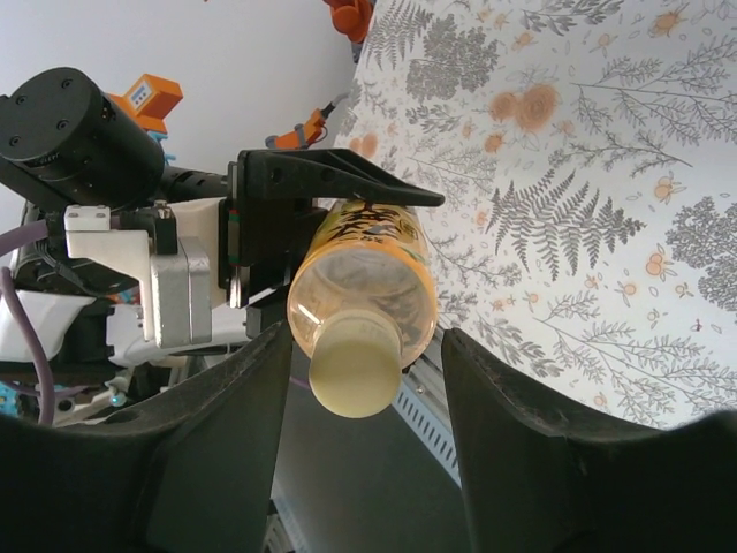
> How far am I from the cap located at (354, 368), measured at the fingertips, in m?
~0.012 meters
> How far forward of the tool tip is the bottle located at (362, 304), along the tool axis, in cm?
~2.0 centimeters
